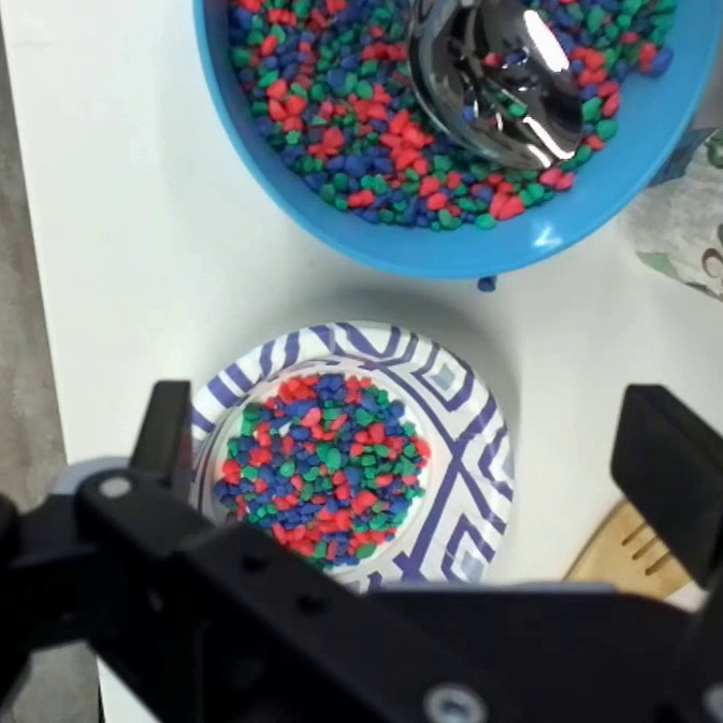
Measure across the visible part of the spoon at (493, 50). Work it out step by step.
Physical span ≈ 5.0 cm
Opposite edges: (410, 73), (555, 35)
Span in pixels = √((555 - 410)² + (73 - 35)²) = 150 px
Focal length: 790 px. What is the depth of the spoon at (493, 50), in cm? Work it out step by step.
Distance from the camera = focal length · physical span / span in pixels = 790 · 5.0 / 150 = 26.3 cm
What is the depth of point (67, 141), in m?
0.294
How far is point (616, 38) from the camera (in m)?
0.278
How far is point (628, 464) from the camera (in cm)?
15.5
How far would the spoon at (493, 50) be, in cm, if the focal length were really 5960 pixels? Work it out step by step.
Distance from the camera = focal length · physical span / span in pixels = 5960 · 5.0 / 150 = 198.7 cm
